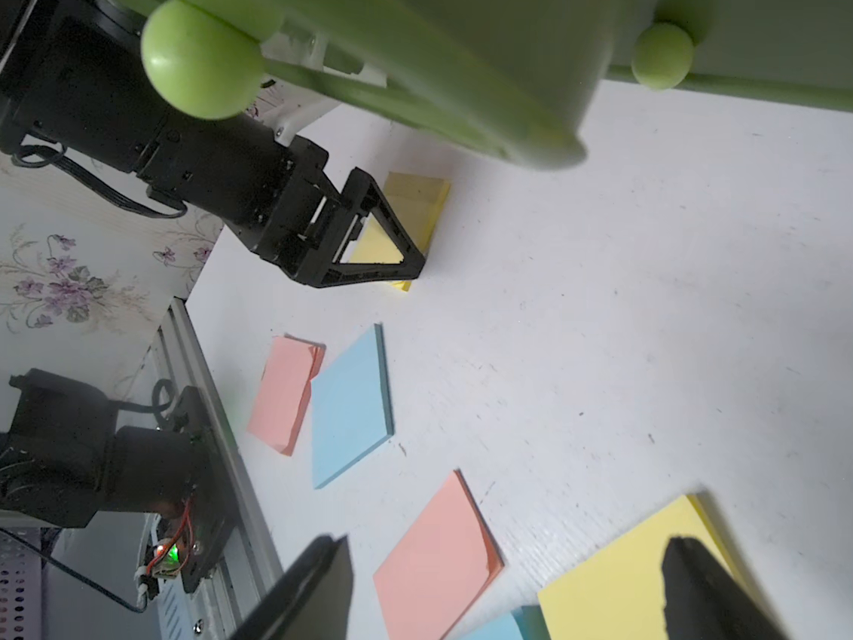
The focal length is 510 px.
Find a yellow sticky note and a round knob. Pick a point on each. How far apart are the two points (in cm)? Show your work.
Yellow sticky note: pixel (603, 606), depth ~ 19.0 cm
Round knob: pixel (663, 47), depth ~ 20.0 cm
Gap across the image ~ 20.1 cm
Depth gap = 20.0 - 19.0 = 1.0 cm
Distance = sqrt(gap across the image**2 + depth gap**2) = sqrt(20.1**2 + 1.0**2) = 20.1 cm
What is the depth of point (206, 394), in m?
0.497
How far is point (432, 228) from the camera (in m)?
0.344
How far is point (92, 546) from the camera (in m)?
0.582
